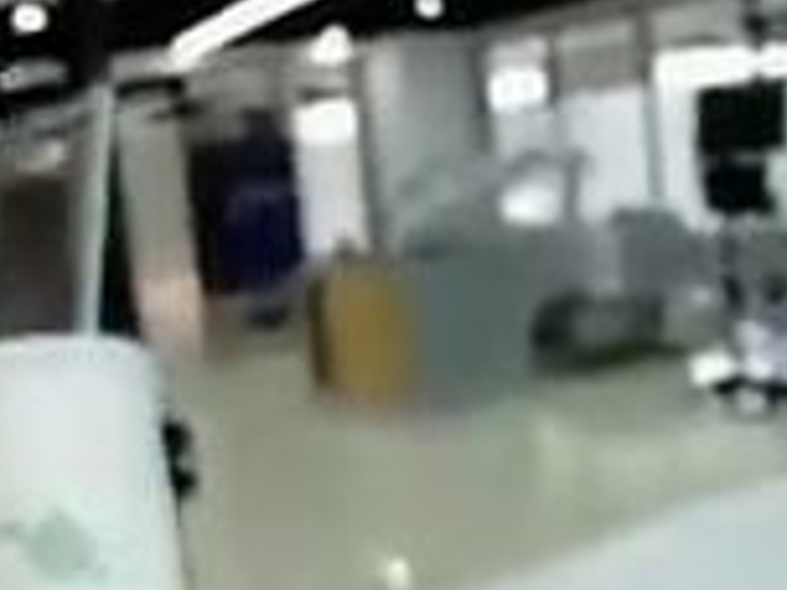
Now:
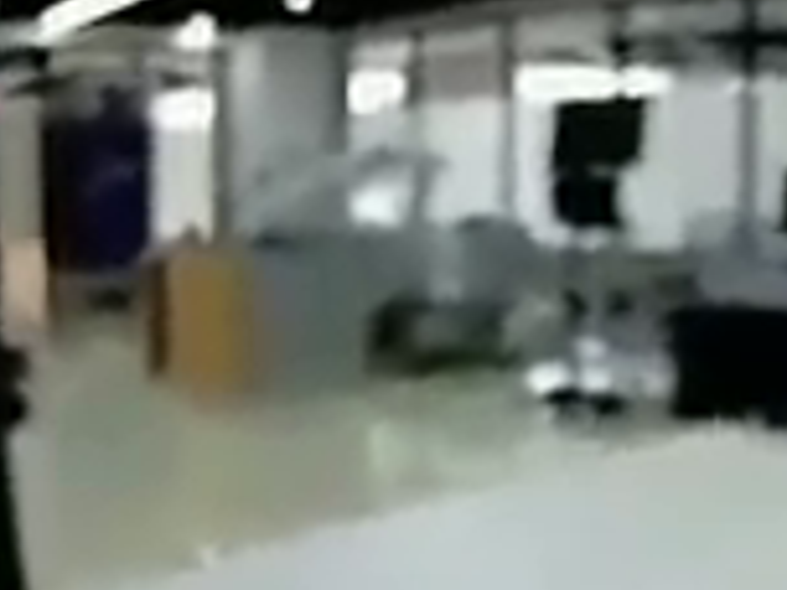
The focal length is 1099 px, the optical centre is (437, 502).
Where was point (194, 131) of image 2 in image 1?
[338, 144]
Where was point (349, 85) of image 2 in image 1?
[489, 86]
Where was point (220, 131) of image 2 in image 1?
[364, 143]
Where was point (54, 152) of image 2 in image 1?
[200, 176]
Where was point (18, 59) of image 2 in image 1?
[153, 88]
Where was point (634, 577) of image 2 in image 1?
out of view
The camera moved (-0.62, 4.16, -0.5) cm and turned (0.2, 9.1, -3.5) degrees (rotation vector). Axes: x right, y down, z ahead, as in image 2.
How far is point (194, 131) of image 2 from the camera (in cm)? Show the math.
In image 1: (338, 144)
Lens distortion: too large to triangulate
Depth by eye ≈ 566.6 cm
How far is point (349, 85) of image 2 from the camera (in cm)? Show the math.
In image 1: (489, 86)
Lens distortion: too large to triangulate
Depth by eye ≈ 578.7 cm
